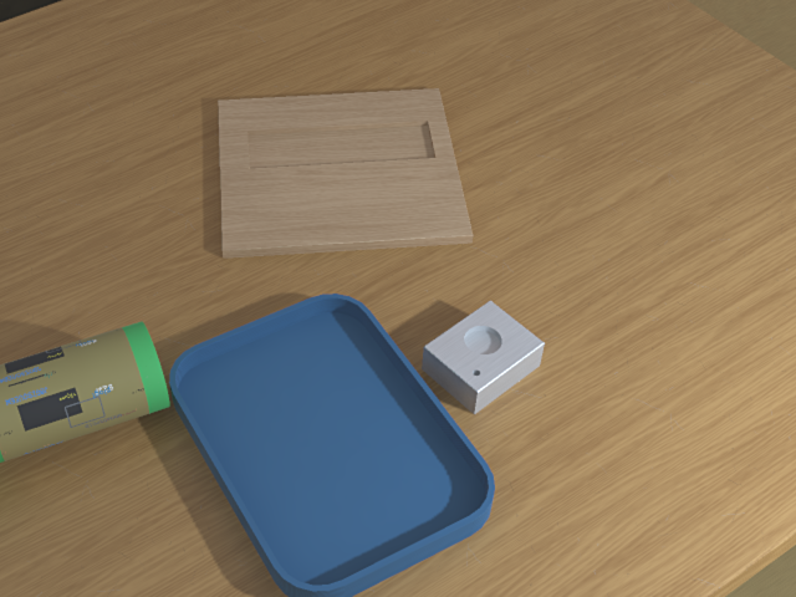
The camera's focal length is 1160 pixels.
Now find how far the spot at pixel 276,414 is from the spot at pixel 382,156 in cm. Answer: 29 cm
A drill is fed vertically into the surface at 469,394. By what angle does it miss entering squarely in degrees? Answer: 89°
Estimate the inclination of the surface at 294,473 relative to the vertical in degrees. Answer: 90°
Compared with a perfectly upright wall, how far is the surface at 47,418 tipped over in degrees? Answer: 27°
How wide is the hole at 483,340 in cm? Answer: 3 cm
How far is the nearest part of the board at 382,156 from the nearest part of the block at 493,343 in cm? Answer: 9 cm
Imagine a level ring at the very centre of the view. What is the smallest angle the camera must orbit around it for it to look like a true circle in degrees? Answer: 42°
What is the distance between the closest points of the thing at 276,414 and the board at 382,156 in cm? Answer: 6 cm
